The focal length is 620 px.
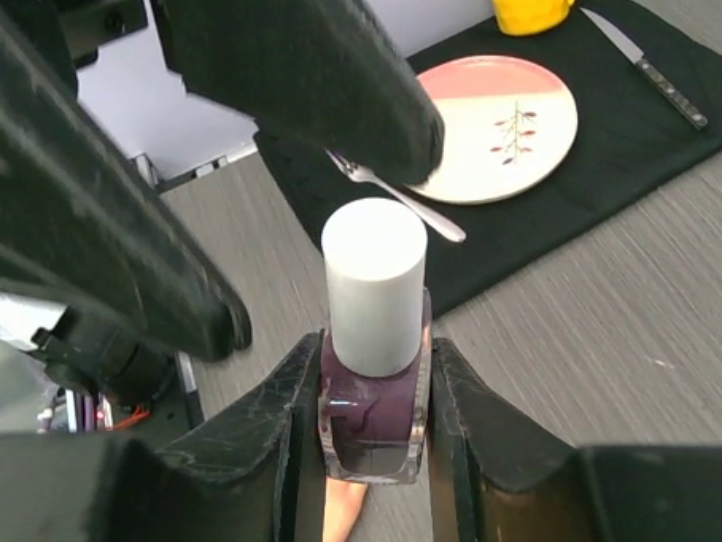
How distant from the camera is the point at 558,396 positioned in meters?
0.496

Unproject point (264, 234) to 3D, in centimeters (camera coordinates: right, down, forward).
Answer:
(-10.1, -3.9, 66.6)

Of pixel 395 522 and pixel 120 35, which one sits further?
pixel 395 522

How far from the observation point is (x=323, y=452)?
0.118m

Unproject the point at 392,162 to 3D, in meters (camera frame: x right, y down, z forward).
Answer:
(0.006, -0.021, 0.124)

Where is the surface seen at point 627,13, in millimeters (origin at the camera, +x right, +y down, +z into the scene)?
(305, -295, 697)

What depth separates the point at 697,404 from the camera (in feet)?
1.524

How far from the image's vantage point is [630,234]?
557mm

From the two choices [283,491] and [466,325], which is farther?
[466,325]

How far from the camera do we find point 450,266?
57.5 cm

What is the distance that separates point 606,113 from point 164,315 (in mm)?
633

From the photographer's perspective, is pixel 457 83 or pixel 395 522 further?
pixel 457 83

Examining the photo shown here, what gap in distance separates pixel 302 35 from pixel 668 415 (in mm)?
454

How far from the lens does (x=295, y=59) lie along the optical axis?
0.404ft

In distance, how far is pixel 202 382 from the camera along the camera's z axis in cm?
58.7

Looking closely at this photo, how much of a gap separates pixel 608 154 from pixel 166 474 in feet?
2.058

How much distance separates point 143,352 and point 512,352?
1.044 feet

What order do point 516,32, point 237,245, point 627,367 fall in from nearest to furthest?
1. point 627,367
2. point 237,245
3. point 516,32

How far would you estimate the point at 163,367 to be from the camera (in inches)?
22.68

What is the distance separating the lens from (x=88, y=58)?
0.518 feet

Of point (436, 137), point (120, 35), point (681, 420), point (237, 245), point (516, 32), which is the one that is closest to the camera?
point (436, 137)

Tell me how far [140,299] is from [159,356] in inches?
20.16

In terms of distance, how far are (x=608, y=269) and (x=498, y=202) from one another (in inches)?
4.83
